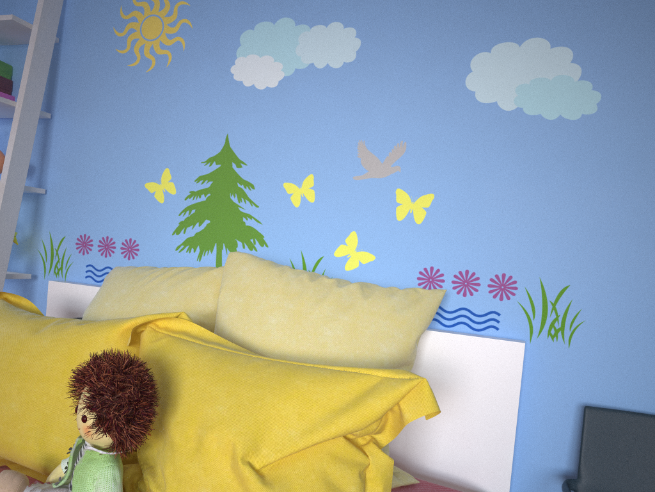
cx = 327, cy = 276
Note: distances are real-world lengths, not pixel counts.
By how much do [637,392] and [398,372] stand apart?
2.44 ft

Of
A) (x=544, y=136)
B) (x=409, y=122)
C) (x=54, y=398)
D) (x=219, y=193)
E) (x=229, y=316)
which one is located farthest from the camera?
(x=219, y=193)

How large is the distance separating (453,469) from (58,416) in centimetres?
97

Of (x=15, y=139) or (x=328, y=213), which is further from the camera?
(x=15, y=139)

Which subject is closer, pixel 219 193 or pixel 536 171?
pixel 536 171

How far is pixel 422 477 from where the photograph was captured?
1512 mm

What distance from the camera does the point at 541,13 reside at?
1.49 meters

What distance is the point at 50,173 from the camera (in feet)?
6.68

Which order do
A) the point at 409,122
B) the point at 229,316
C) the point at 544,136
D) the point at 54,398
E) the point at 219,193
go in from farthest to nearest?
the point at 219,193
the point at 409,122
the point at 544,136
the point at 229,316
the point at 54,398

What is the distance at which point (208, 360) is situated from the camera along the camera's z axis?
44.2 inches

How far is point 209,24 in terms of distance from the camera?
71.6 inches

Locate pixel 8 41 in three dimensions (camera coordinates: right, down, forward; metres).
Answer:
(-1.16, -0.86, 2.06)

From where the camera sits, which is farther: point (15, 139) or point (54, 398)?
point (15, 139)

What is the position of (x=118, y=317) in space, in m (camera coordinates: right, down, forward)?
(-0.55, 0.11, 1.50)

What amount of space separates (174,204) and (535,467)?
134 centimetres

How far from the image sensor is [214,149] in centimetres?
182

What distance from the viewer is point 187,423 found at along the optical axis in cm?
103

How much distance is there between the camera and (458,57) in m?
1.56

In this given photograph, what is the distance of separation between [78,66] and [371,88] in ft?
3.55

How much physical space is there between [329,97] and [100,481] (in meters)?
1.21

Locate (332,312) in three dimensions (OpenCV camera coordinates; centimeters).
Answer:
(1, 8, 135)

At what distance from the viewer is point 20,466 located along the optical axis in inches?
47.1

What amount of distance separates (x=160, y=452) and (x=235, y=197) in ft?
3.06
